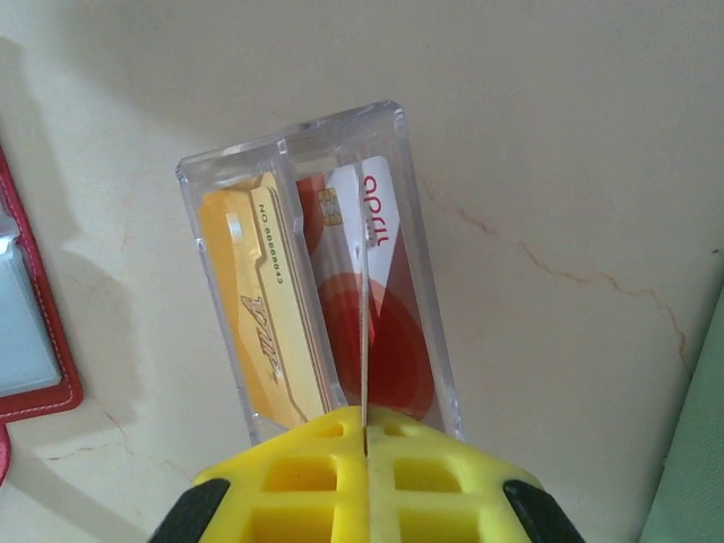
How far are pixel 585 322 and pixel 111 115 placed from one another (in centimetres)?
20.7

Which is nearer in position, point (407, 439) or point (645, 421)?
point (407, 439)

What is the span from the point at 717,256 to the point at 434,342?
4.70 inches

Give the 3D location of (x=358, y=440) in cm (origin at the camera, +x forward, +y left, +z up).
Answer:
(7.5, 0.0, -2.9)

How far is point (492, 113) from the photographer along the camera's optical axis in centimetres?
16.9

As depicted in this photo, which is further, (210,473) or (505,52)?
(505,52)

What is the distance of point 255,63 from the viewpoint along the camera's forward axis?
0.17 m

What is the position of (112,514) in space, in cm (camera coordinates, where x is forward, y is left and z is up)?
(20.2, 11.3, -11.1)

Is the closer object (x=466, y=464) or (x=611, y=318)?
(x=466, y=464)

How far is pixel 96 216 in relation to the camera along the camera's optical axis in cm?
17.8

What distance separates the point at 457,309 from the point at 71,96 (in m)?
0.17

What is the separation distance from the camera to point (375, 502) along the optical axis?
0.06 metres

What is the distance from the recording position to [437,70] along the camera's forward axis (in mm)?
167

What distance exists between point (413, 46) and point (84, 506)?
0.24 metres

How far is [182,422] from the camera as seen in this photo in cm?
19.3

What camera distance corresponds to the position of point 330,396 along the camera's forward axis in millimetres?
139

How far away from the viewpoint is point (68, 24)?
0.17 meters
